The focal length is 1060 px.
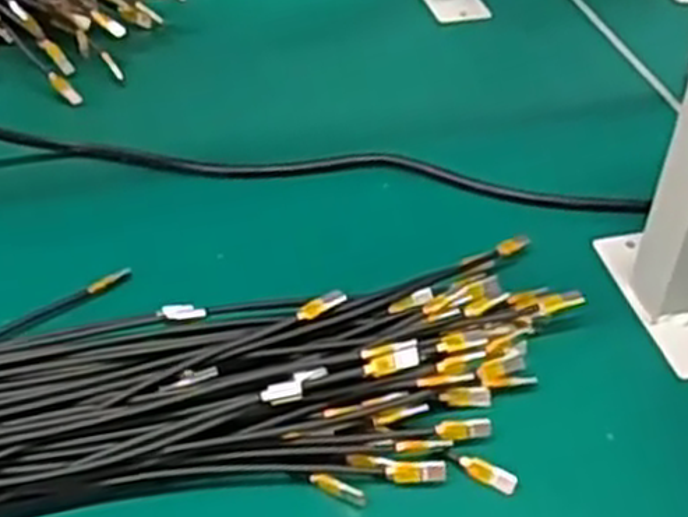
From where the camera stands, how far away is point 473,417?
0.460 m

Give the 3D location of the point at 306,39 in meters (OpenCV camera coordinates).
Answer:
(-0.027, -0.154, 0.744)

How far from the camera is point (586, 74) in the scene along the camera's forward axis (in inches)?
28.60

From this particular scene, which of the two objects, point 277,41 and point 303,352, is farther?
point 277,41

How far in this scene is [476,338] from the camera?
479 mm

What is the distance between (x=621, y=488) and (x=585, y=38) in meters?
0.384

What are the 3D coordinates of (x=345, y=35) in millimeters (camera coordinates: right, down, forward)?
(1, -158, 748)

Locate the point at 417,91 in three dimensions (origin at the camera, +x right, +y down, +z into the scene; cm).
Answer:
(5.1, -11.6, 73.4)

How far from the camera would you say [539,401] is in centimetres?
48.2

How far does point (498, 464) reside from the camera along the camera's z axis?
1.489 feet

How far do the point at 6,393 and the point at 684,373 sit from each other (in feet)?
1.004

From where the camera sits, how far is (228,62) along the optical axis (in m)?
0.719

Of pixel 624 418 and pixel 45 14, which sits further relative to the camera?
pixel 45 14

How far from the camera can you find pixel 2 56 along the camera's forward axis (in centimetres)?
69.5

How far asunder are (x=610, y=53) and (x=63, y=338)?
0.431 metres

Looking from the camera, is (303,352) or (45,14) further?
(45,14)

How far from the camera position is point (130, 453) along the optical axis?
0.425m

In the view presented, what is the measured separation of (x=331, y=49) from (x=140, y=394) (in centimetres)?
36.8

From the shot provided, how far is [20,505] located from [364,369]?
0.487 ft

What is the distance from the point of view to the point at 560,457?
459 millimetres

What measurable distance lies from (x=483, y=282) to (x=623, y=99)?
0.888 ft
